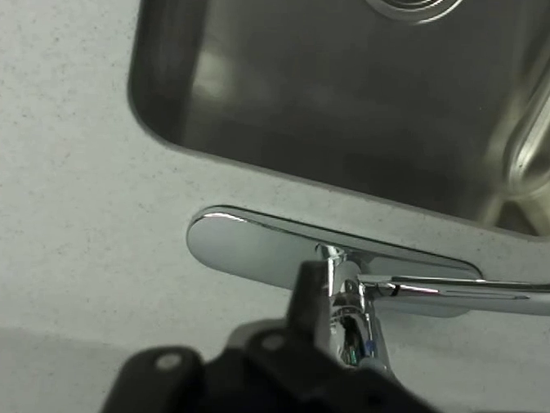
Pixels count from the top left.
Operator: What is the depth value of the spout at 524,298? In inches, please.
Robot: 14.1 inches.
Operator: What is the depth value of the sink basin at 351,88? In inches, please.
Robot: 23.1 inches.
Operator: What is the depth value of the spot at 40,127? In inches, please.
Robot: 17.9 inches.
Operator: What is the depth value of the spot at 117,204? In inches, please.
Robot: 19.1 inches.
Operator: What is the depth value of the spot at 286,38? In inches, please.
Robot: 22.3 inches.
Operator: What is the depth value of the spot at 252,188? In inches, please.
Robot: 18.5 inches.
